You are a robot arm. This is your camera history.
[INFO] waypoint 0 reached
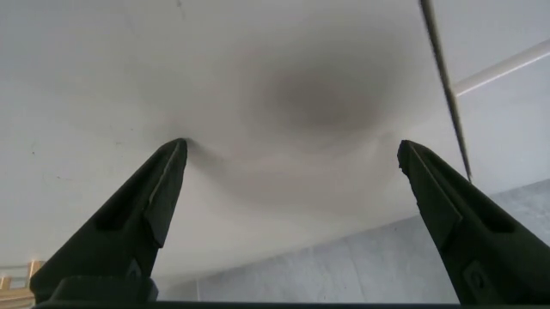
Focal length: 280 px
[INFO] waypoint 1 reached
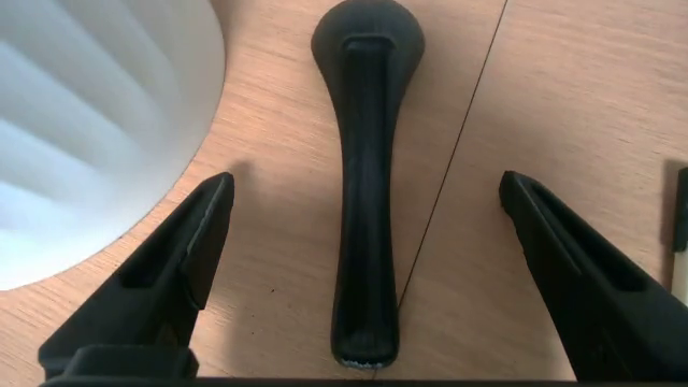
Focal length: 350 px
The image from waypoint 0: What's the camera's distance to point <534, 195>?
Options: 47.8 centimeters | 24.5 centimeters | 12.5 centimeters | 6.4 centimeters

47.8 centimeters

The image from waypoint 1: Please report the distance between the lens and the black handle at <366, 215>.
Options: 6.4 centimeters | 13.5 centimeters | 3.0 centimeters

13.5 centimeters

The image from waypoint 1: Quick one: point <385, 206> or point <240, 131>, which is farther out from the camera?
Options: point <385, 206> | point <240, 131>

point <240, 131>

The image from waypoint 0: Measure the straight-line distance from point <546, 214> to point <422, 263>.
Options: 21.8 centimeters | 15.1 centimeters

21.8 centimeters

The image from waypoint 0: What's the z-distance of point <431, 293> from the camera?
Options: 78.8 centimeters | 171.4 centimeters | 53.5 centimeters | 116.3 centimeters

53.5 centimeters

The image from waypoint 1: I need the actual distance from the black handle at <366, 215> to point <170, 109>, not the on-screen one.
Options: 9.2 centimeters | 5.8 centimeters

9.2 centimeters

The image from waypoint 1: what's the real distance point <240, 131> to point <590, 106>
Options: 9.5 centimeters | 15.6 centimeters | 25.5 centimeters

15.6 centimeters

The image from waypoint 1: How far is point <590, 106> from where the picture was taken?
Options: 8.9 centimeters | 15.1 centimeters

15.1 centimeters

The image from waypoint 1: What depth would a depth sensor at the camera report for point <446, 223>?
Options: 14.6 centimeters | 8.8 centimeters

14.6 centimeters

